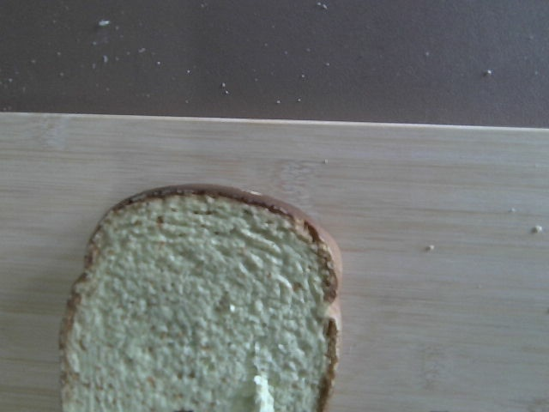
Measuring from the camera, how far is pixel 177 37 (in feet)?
0.61

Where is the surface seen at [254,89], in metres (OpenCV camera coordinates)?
(-0.010, -0.054, 0.185)

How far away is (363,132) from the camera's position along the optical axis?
169 mm

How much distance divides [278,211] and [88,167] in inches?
3.56

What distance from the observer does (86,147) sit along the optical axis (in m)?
0.18

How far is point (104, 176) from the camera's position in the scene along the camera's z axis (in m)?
0.18

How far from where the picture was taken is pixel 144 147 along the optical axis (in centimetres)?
17.6

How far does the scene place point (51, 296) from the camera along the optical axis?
181mm

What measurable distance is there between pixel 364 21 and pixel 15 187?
176 millimetres

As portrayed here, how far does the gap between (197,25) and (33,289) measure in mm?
143

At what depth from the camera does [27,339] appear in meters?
0.18

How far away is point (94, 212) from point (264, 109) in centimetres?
9.0

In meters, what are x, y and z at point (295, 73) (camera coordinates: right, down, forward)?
(0.009, -0.061, 0.183)

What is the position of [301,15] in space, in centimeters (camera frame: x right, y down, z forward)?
(1.2, -8.7, 18.2)

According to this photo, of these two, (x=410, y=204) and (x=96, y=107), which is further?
(x=96, y=107)

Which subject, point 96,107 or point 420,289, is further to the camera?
point 96,107

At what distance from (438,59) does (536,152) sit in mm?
58

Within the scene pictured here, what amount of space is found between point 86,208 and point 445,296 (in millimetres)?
162

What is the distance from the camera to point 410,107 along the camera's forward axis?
0.590ft

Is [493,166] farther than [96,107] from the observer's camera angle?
No

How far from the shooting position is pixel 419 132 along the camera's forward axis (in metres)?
0.17
